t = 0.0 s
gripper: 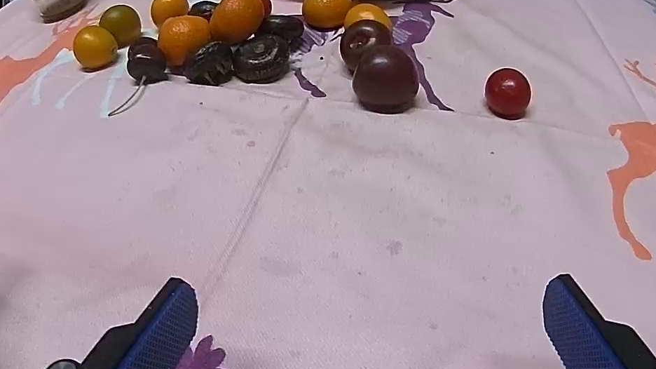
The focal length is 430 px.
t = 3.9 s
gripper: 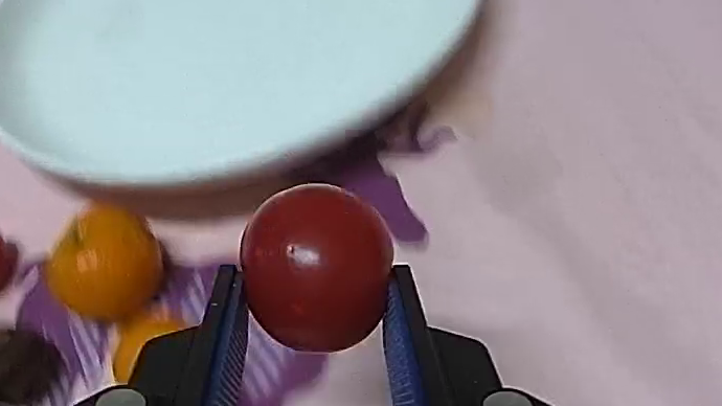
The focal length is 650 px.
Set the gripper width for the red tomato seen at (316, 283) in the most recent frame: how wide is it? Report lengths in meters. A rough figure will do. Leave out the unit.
0.03
